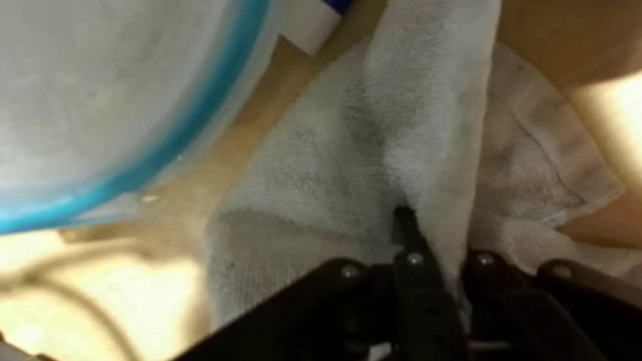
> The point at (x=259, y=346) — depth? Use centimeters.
About 9.3 centimeters from the camera.
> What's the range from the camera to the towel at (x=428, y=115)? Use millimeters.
The camera is 148 millimeters from the towel at (x=428, y=115).
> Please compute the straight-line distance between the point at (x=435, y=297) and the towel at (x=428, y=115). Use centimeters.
6.7 centimeters
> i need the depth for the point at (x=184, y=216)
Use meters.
I'd estimate 0.199 meters.
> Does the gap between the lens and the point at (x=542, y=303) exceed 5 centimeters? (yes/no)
yes
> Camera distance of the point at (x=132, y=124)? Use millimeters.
Estimated at 113 millimeters.
